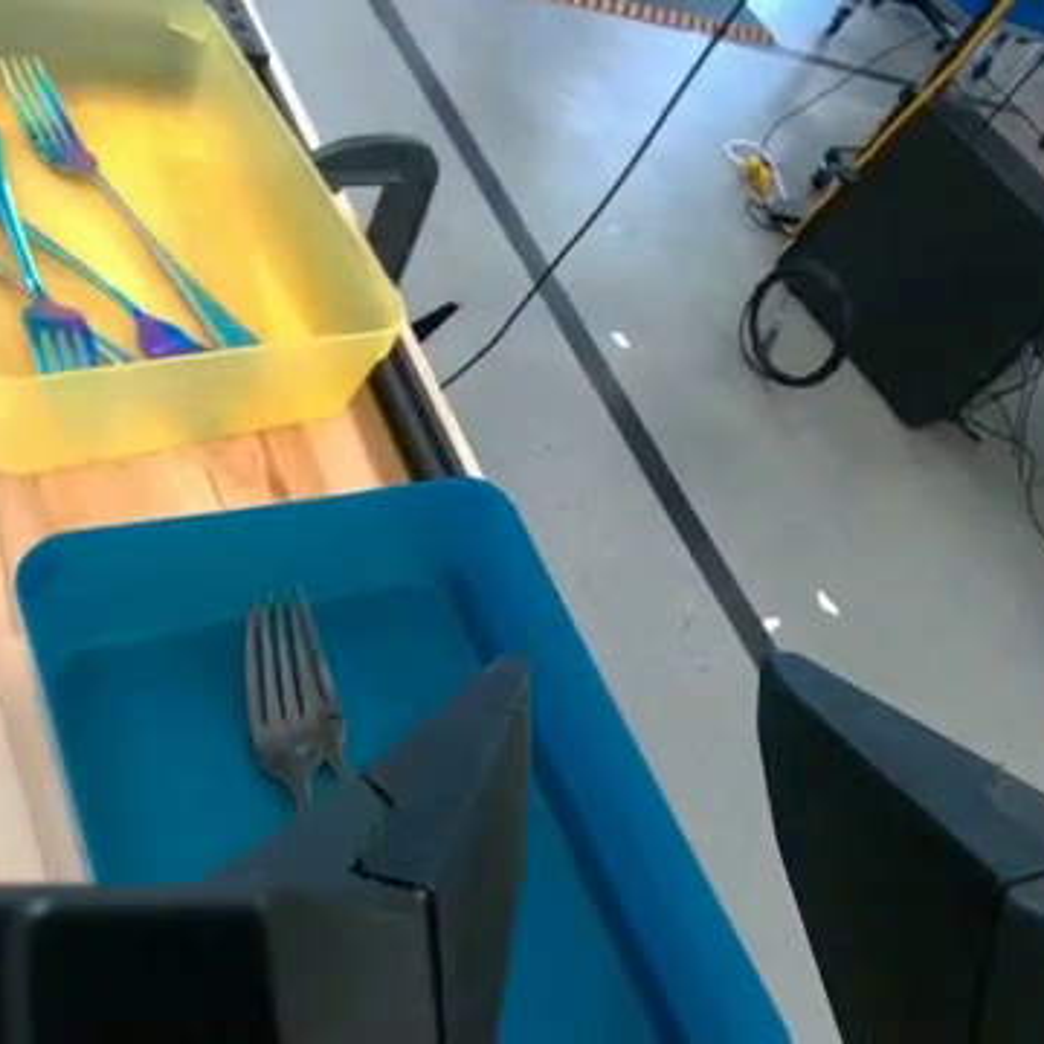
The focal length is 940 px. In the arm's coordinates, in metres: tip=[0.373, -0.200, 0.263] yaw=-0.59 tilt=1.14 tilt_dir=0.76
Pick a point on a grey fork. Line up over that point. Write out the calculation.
Grey fork: pixel (288, 697)
Where the gripper would land: below the image
Gap right in the image ≈ -0.015 m
Gap up in the image ≈ 0.134 m
Image right, in the arm's axes = (cos(yaw), sin(yaw)) = (cos(-0.59), sin(-0.59)) = (0.831, -0.556)
Image up, in the arm's axes = (-sin(yaw), cos(yaw)) = (0.556, 0.831)
Move = gap right × image right + gap up × image up = -0.015 × (0.831, -0.556) + 0.134 × (0.556, 0.831) = (0.062, 0.120) m
Goal = tip + move = (0.373, -0.200) + (0.062, 0.120) = (0.435, -0.080) m
Distance to move = √(0.062² + 0.120²) = 0.135 m
Lined up before moving (within 0.02 m)? 0.135 ≥ 0.02, so no
